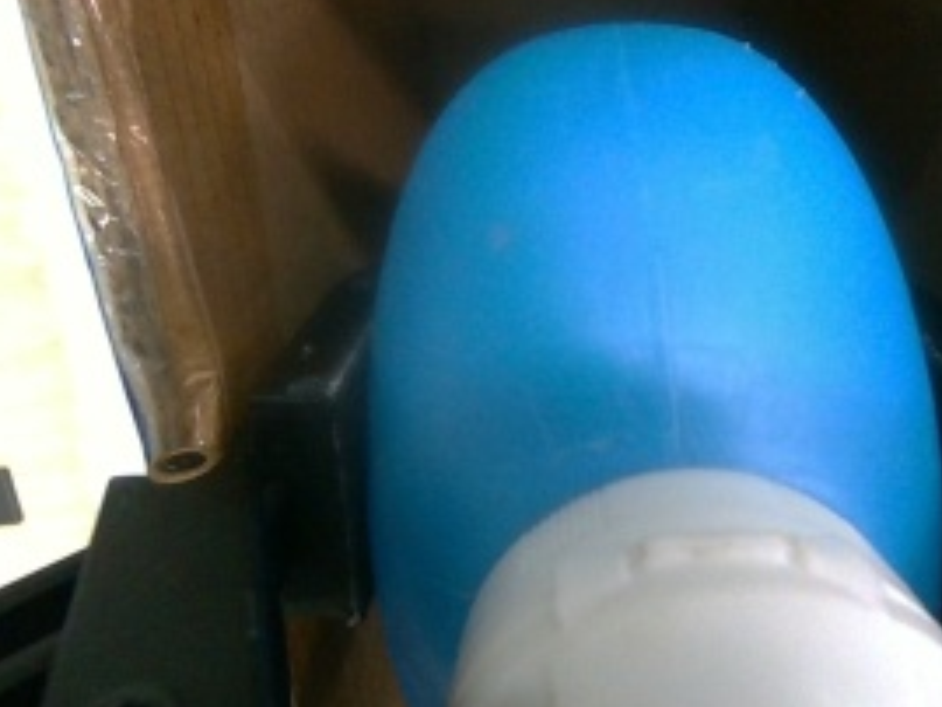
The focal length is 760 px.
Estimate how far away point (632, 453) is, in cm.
6.7
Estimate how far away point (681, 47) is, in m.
0.081
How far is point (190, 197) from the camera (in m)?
0.074
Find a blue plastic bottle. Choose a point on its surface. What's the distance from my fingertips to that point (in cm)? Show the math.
Where the fingertips would meet: pixel (615, 344), depth ≈ 11.4 cm
Blue plastic bottle: pixel (646, 320), depth ≈ 6.8 cm
Ahead = object depth − fingertip depth = 6.8 − 11.4 = -4.6 cm
Right of the fingertips ≈ -0.1 cm
Down from the fingertips ≈ -0.5 cm
Distance = √(ahead² + right² + down²) = √((-4.6)² + (-0.1)² + (-0.5)²) = 4.6 cm
